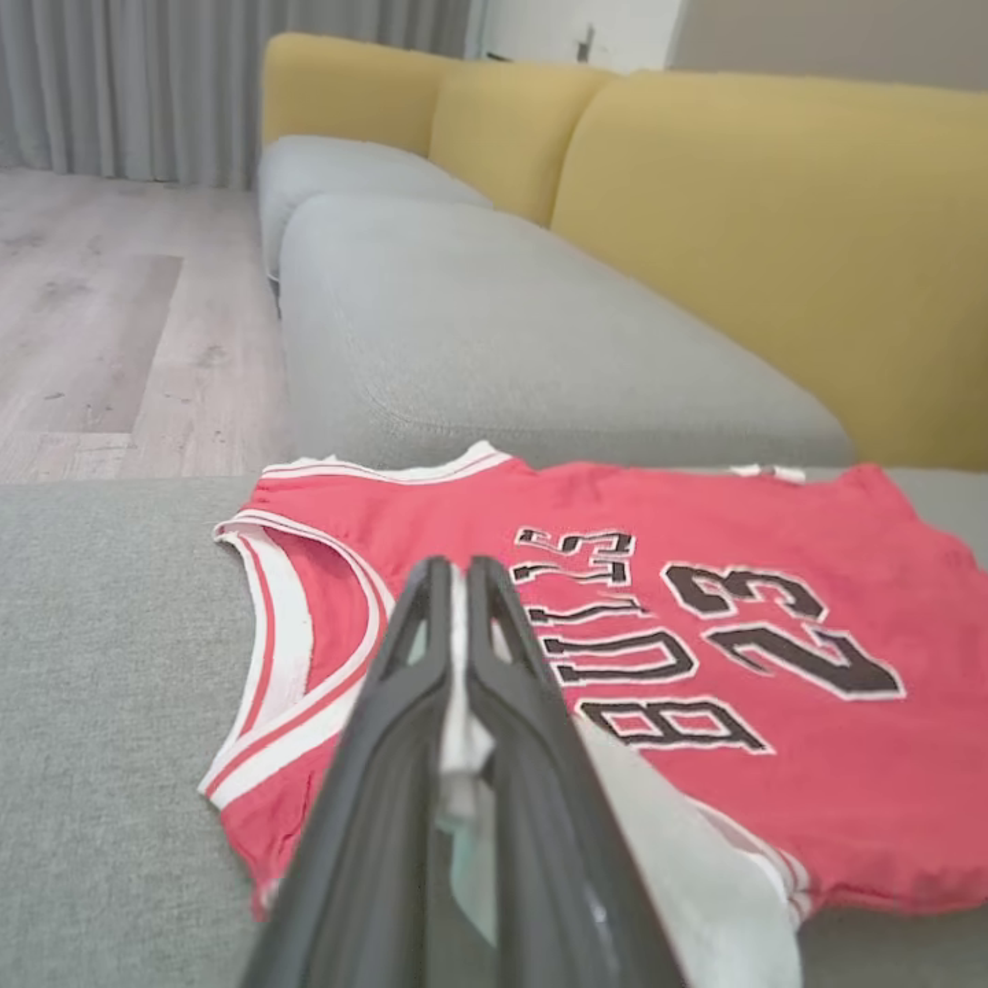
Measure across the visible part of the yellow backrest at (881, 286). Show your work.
Physical size ≈ 42.0 cm
Opposite edges: (857, 443), (913, 88)
Apparent size = √((913 - 857)² + (443 - 88)²) = 359 px
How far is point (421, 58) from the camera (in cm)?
244.1
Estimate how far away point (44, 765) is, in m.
0.209
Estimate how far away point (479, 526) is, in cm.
35.7
